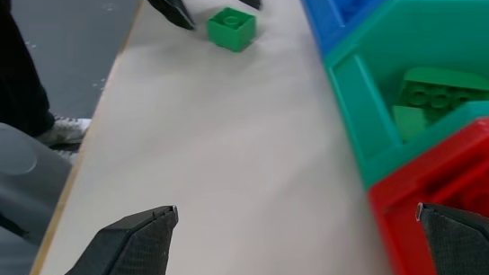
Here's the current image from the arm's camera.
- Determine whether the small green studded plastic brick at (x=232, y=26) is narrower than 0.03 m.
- No
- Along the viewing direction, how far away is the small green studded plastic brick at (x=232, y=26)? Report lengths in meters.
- 0.304 m
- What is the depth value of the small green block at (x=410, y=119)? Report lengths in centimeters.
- 21.3 cm
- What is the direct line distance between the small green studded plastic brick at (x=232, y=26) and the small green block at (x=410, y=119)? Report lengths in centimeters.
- 17.9 cm
